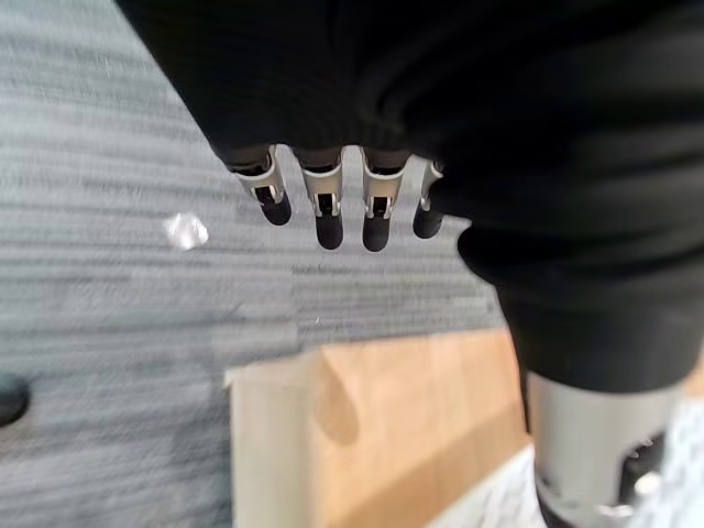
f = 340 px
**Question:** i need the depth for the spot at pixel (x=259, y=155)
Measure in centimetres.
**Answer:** 10.4 centimetres.

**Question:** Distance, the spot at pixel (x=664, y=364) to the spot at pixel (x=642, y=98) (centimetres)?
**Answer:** 4.3 centimetres.

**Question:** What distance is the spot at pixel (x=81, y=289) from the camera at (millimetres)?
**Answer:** 408 millimetres.

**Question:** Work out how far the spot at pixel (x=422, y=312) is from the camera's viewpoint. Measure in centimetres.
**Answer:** 62.7 centimetres.

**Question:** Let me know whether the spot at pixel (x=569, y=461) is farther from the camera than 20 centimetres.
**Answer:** No.

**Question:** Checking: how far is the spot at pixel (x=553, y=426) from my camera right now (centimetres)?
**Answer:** 6.9 centimetres.

